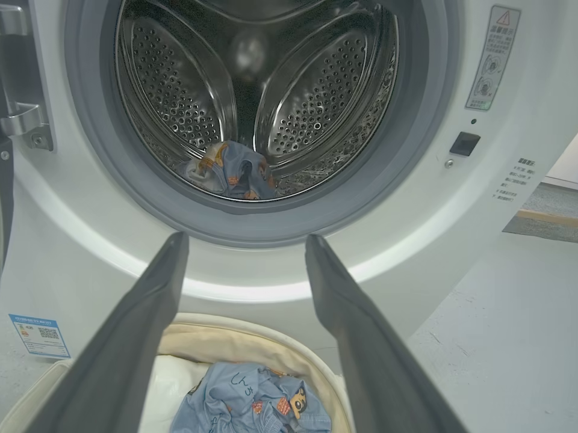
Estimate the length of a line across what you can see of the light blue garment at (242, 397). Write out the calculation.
Real span ≈ 16.9 cm
Endpoints: (185, 397), (316, 397)
Apparent span = 316 − 185 = 131 px
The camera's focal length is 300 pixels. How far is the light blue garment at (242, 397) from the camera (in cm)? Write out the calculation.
Distance = focal length × real span ÷ apparent span = 300 × 16.9 ÷ 131 = 38.7 cm
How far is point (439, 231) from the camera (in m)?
0.33
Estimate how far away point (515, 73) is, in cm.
24.3
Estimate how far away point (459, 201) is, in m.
0.31
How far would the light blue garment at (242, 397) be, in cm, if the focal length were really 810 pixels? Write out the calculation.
Distance = focal length × real span ÷ apparent span = 810 × 16.9 ÷ 131 = 104.5 cm
